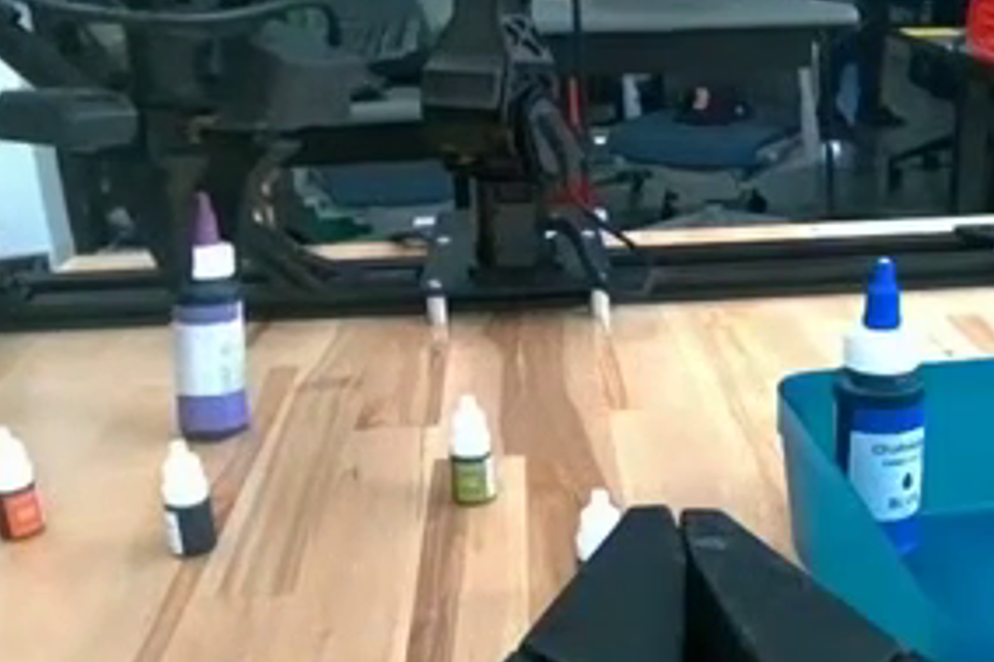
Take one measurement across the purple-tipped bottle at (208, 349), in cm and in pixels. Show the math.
True size: about 12.4 cm
Opposite edges: (202, 194), (213, 439)
Apparent size = sqrt((213 - 202)^2 + (439 - 194)^2) = 245 px
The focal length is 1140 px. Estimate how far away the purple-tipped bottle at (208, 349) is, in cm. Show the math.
Distance from the camera = focal length * true size / apparent size = 1140 * 12.4 / 245 = 57.7 cm
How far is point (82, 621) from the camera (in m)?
0.435
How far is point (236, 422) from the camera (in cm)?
58.8
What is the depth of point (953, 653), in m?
0.316
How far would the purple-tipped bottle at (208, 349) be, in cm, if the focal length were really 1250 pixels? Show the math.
Distance from the camera = focal length * true size / apparent size = 1250 * 12.4 / 245 = 63.3 cm
